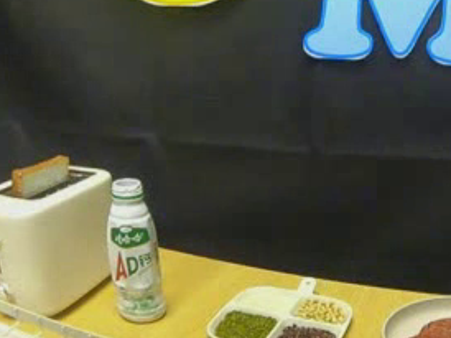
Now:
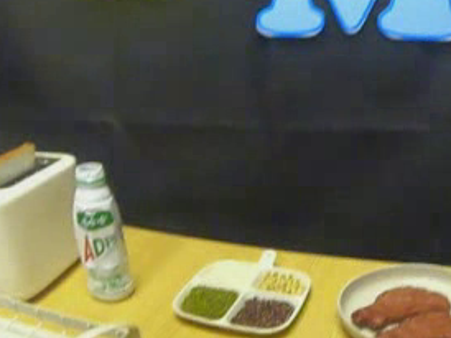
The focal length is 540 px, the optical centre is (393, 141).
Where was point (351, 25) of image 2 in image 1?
[400, 49]
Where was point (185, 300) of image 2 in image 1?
[220, 325]
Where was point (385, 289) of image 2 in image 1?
[431, 320]
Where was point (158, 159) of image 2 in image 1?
[197, 179]
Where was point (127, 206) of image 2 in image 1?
[164, 227]
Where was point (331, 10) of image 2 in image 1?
[380, 33]
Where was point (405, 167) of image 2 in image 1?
out of view
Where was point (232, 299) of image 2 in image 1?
[270, 325]
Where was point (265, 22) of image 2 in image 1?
[313, 43]
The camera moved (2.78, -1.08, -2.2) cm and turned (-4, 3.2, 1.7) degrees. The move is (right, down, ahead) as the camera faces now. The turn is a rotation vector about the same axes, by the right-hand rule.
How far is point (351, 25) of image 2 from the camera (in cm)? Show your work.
In image 1: (400, 49)
Lens distortion: too large to triangulate
Estimated depth ≈ 87.8 cm
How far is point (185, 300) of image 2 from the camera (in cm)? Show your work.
In image 1: (220, 325)
Lens distortion: too large to triangulate
Estimated depth ≈ 61.3 cm
